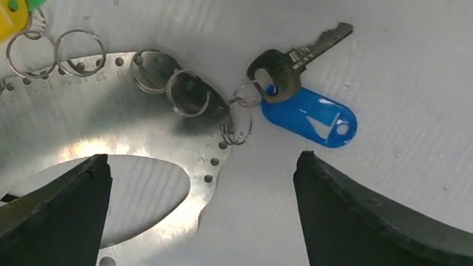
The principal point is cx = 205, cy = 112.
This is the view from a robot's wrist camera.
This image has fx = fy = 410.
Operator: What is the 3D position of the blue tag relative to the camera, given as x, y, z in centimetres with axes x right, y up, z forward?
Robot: (5.2, -0.2, 20.1)
